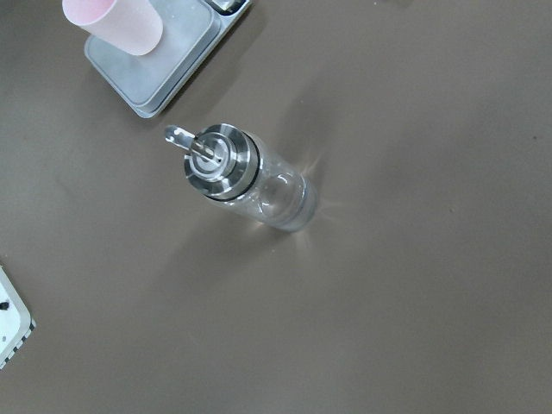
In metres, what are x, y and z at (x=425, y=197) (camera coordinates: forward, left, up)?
(0.377, -0.140, 0.007)

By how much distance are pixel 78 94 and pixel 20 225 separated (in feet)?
0.658

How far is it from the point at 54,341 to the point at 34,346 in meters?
0.035

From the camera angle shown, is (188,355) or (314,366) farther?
(188,355)

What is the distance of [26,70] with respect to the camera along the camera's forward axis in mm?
600

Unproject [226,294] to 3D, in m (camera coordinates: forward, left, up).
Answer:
(0.433, 0.055, -0.096)

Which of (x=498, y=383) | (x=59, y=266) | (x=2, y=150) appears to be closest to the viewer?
(x=498, y=383)

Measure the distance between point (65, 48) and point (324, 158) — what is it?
430 millimetres

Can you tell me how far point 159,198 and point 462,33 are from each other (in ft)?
1.218

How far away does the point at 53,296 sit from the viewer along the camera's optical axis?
51.6 cm

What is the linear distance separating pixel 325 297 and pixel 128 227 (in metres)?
0.258

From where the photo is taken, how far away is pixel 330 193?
40.9 cm

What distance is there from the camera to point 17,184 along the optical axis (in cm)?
57.0

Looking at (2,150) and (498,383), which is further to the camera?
(2,150)

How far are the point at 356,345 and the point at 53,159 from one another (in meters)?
0.466

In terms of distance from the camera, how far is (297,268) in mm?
410

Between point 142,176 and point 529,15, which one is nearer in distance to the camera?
point 529,15

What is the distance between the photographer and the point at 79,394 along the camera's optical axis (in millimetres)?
479

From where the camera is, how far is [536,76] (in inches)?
14.12

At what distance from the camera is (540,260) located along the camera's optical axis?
33.7cm

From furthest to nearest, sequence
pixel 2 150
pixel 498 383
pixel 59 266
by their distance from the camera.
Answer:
pixel 2 150 > pixel 59 266 > pixel 498 383

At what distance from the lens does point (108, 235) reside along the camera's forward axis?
50.0 cm

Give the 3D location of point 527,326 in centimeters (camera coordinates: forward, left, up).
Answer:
(33.4, -21.0, -10.1)
